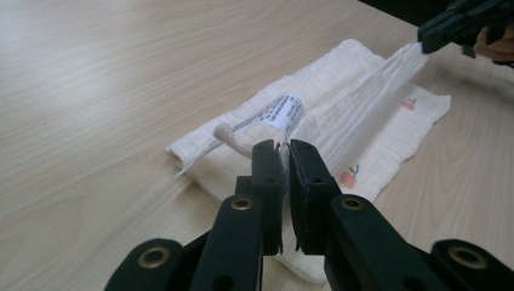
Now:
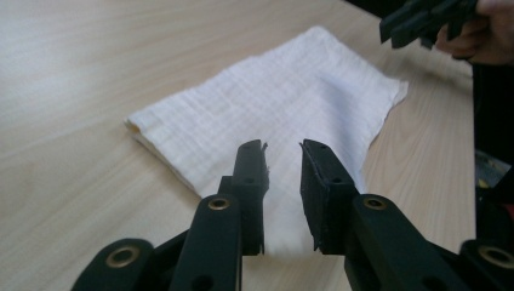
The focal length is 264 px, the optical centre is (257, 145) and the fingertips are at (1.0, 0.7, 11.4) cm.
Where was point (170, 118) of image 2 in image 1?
[209, 145]
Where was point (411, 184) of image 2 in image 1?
[464, 215]
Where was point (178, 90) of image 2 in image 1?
[216, 114]
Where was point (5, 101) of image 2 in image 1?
[56, 132]
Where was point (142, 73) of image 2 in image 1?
[180, 97]
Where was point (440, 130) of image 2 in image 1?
[492, 150]
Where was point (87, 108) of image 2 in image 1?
[130, 137]
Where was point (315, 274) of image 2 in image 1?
out of view
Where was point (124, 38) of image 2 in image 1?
[161, 61]
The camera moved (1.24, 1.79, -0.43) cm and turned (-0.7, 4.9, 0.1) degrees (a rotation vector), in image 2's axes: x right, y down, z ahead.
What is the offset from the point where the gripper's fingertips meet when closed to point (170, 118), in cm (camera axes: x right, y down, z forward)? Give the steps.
Match in image 1: (209, 145)
Lens distortion: small
With the camera's turn undone = (209, 145) rotated by (0.7, -4.9, -0.1) degrees = (185, 142)
Shift in y = 142 - 118 = 24 px
Pixels from centre = 142 - 145 = -3 px
Depth = (focal length · move down - pixels from centre · move ahead) / shift = (264 · 1.79 - (-3) · (-0.43)) / 24 = (472.56 - 1.29) / 24 = 471.27 / 24 = 19.6 cm
Right of the camera = (x - centre x) · depth / focal length = (170 - 257) · 19.6 / 264 = -6.5 cm
Down from the camera = (y - centre y) · depth / focal length = (118 - 145) · 19.6 / 264 = -2.0 cm
From the fingertips = (right, down, depth) - fingertips = (-6.5, -2.0, 19.6) - (1.0, 0.7, 11.4) = (-7.5, -2.7, 8.2) cm
Between the fingers? no
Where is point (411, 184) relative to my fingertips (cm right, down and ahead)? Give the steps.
Match in image 1: (464, 215)
Lens distortion: small
With the camera's turn undone = (464, 215) rotated by (0.7, -4.9, -0.1) degrees = (429, 207)
Shift in y = 207 - 184 = 23 px
Pixels from centre = 207 - 145 = 62 px
Depth = (focal length · move down - pixels from centre · move ahead) / shift = (264 · 1.79 - 62 · (-0.43)) / 23 = (472.56 - (-26.66)) / 23 = 499.22 / 23 = 21.7 cm
Right of the camera ≈ 12.8 cm
Down from the camera ≈ 3.3 cm
From the fingertips = (right, down, depth) - fingertips = (12.8, 3.3, 21.7) - (1.0, 0.7, 11.4) = (11.8, 2.6, 10.3) cm
Between the fingers? no
